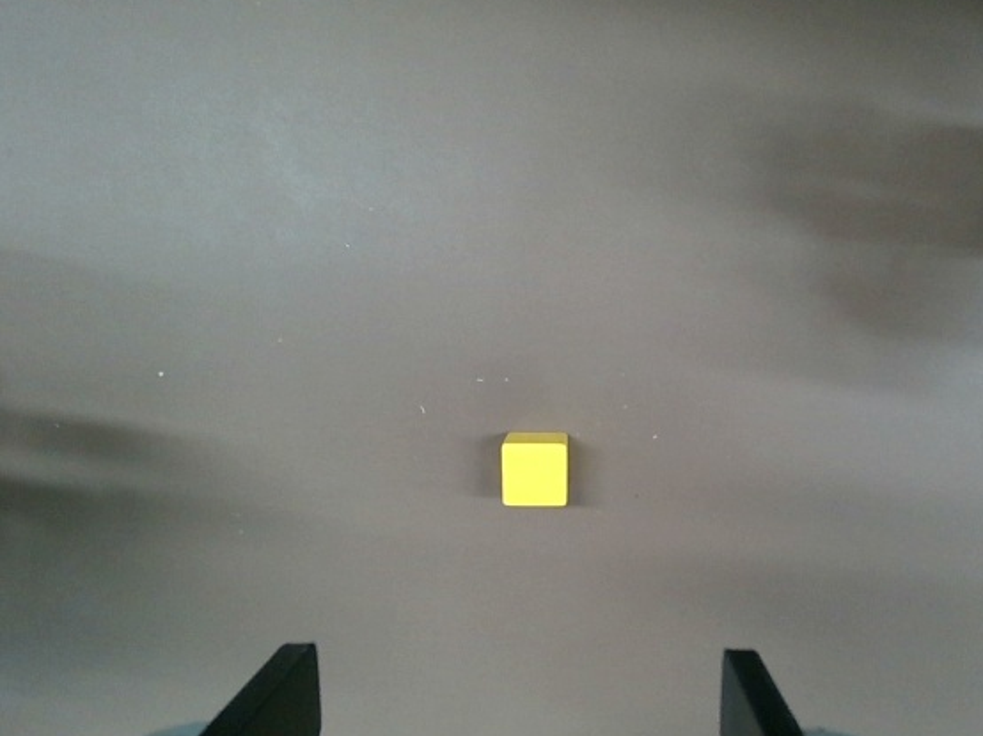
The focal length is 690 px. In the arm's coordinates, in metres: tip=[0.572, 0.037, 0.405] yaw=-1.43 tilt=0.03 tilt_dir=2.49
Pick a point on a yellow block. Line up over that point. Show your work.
Yellow block: pixel (534, 458)
Where the gripper would land: (564, 420)
Gap right in the picture ≈ -0.021 m
Gap up in the picture ≈ -0.021 m
Picture right, in the arm's axes = (cos(yaw), sin(yaw)) = (cos(-1.43), sin(-1.43)) = (0.140, -0.990)
Picture up, in the arm's axes = (-sin(yaw), cos(yaw)) = (0.990, 0.140)
Move = gap right * picture right + gap up * picture up = -0.021 * (0.140, -0.990) + (-0.021) * (0.990, 0.140) = (-0.024, 0.018) m
New position = tip + move = (0.572, 0.037) + (-0.024, 0.018) = (0.548, 0.055) m
Length of the move = sqrt((-0.024)^2 + 0.018^2) = 0.030 m
Lined up before the move (within 0.02 m)? 0.030 >= 0.02, so no
